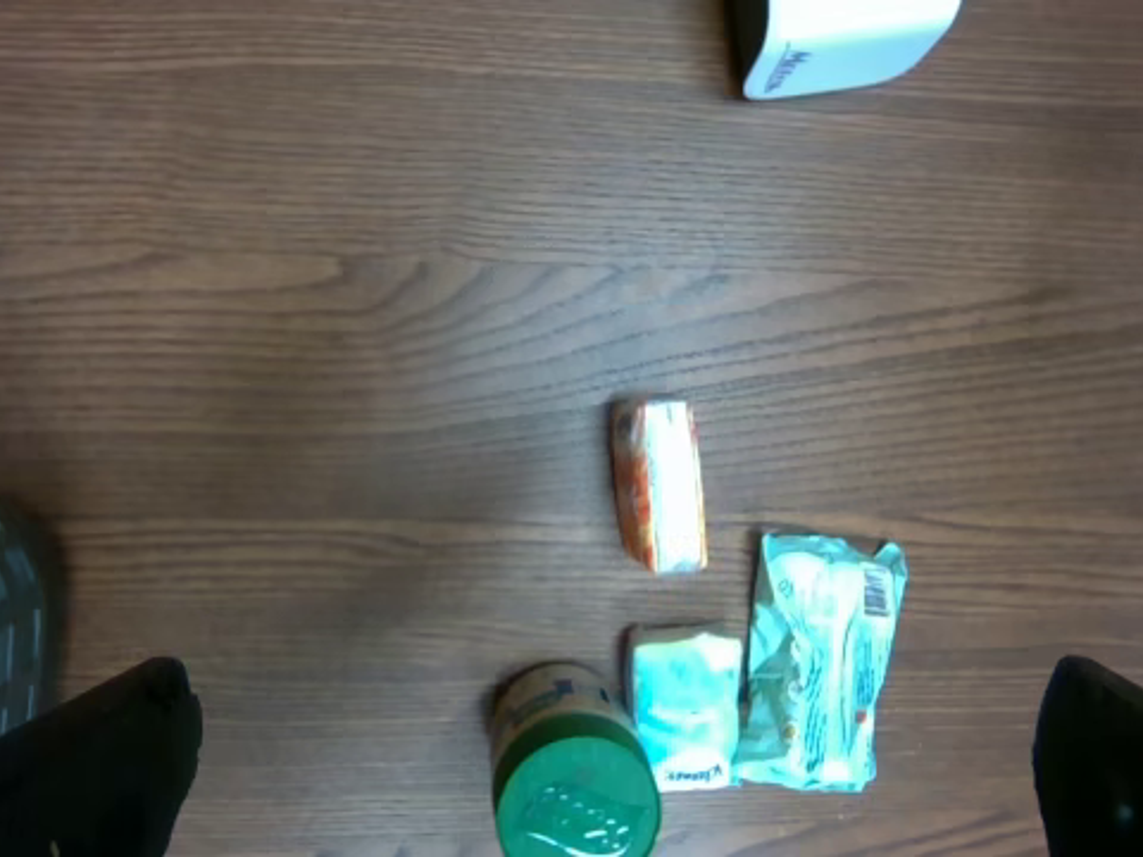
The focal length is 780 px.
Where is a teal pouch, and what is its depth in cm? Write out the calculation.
Position in the image: (827, 586)
Endpoints: (808, 788), (835, 539)
Apparent span = sqrt((835 - 808)**2 + (788 - 539)**2) = 250 px
Real span ~ 11.6 cm
Distance from the camera = focal length * real span / apparent span = 780 * 11.6 / 250 = 36.2 cm
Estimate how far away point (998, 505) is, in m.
0.407
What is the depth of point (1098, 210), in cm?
40.5
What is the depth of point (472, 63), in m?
0.362
